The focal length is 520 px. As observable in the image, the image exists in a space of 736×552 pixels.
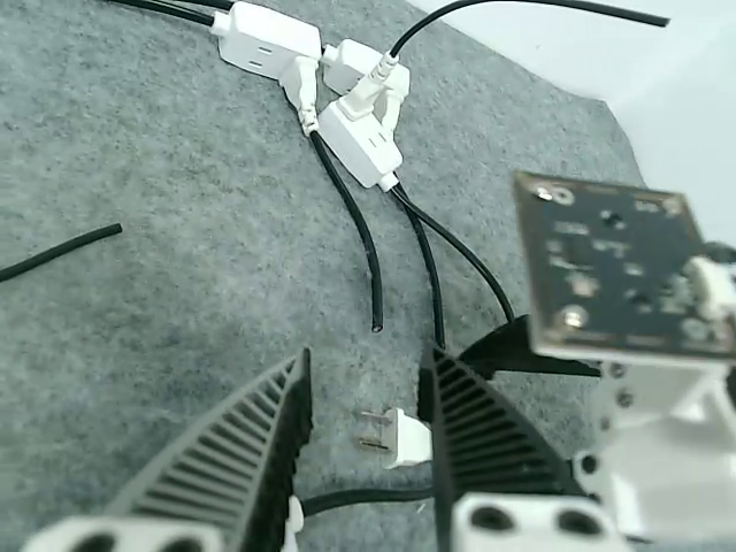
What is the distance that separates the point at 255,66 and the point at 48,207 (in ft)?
0.345

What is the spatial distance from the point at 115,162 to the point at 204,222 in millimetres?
34

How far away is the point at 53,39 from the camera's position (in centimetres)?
17.7

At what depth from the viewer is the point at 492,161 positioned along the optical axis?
0.308 meters

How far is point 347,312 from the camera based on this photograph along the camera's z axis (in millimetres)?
215

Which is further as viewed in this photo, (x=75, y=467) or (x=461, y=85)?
(x=461, y=85)

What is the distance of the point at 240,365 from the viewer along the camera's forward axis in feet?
0.598

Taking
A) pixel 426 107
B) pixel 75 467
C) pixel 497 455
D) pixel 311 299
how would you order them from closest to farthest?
1. pixel 497 455
2. pixel 75 467
3. pixel 311 299
4. pixel 426 107

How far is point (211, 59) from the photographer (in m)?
0.210

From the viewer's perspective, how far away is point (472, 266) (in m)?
0.270

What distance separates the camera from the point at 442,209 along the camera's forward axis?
271 mm

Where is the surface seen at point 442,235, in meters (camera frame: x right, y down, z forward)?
(0.041, -0.018, 0.255)

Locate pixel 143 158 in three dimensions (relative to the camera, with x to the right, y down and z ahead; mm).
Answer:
(-74, -40, 183)

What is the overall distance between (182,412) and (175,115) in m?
0.107

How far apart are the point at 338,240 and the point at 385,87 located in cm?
7.8

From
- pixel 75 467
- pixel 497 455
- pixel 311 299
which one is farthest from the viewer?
pixel 311 299

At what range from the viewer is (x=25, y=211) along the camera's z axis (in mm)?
157

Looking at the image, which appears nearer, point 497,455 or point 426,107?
point 497,455

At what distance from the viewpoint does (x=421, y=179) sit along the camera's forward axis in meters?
0.268

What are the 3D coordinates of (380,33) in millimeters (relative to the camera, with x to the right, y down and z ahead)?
(12, -129, 284)

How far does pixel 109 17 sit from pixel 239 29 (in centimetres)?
4.6

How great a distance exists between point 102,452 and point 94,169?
0.292ft

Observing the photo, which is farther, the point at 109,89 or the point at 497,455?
the point at 109,89
